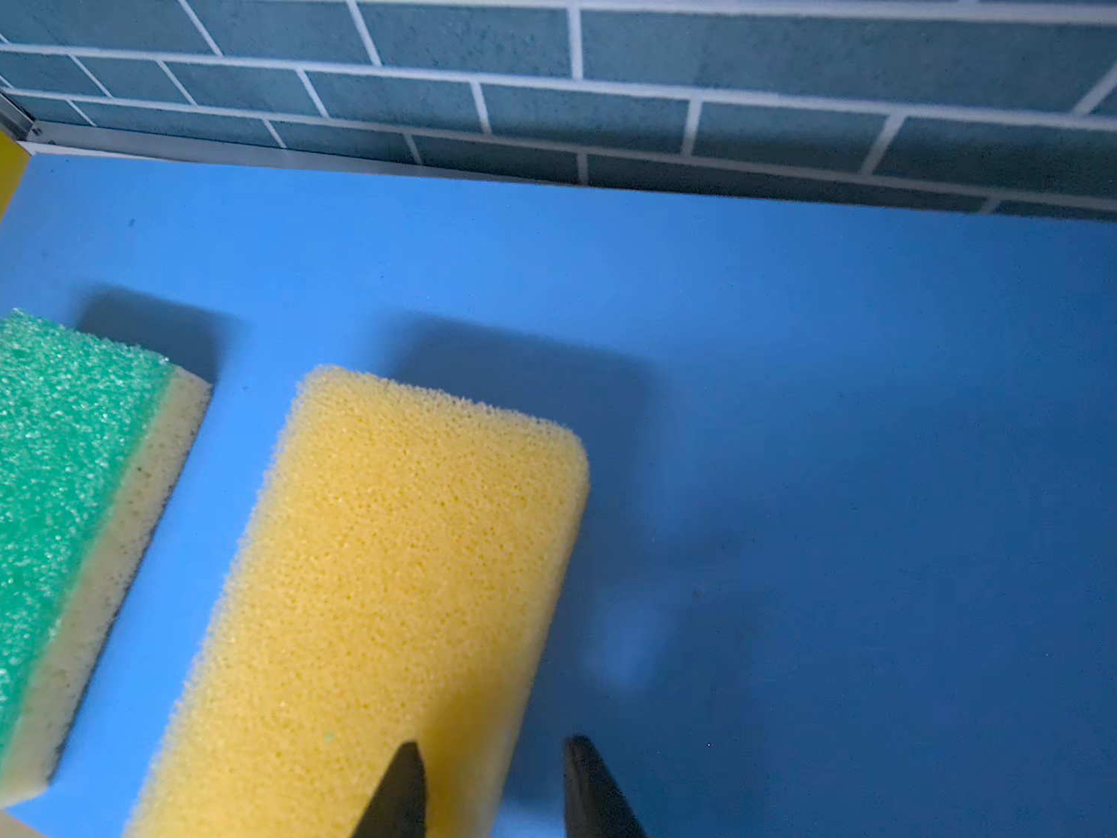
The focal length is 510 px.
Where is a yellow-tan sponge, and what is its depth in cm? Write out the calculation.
Location: (377, 633)
Opposite edges: (211, 623), (522, 713)
Span in the image = sqrt((522 - 211)**2 + (713 - 623)**2) = 324 px
Real span ~ 6.9 cm
Depth = focal length * real span / span in the image = 510 * 6.9 / 324 = 10.9 cm
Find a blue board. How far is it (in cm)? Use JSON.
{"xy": [874, 649], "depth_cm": 10.5}
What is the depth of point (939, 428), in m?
0.11
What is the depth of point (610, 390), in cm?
13.1
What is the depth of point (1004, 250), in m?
0.12
